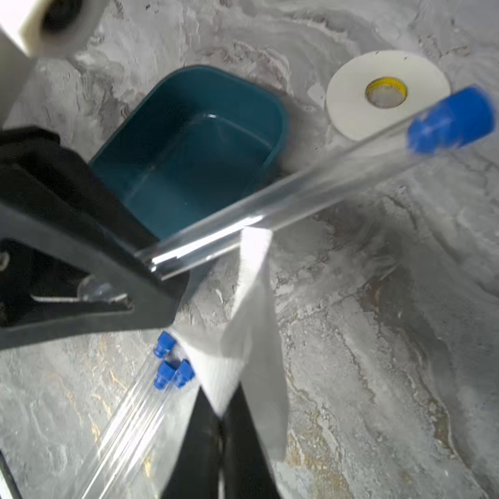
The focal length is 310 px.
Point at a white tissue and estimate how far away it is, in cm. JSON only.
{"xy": [225, 369], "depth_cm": 8.5}
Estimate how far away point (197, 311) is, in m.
0.309
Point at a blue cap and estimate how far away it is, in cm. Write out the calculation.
Location: (459, 119)
Edge pixels: (439, 102), (460, 146)
Span in the image = sqrt((460 - 439)^2 + (146 - 102)^2) = 49 px
Real span: about 1.3 cm
Distance = focal length * real span / span in the image = 310 * 1.3 / 49 = 8.2 cm
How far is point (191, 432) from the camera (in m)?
0.071
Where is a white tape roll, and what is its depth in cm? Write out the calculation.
Location: (396, 73)
Edge pixels: (328, 113), (433, 63)
Span in the image = sqrt((433 - 328)^2 + (113 - 63)^2) = 116 px
Real span: about 12.2 cm
Distance = focal length * real span / span in the image = 310 * 12.2 / 116 = 32.6 cm
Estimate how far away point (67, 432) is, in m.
0.292
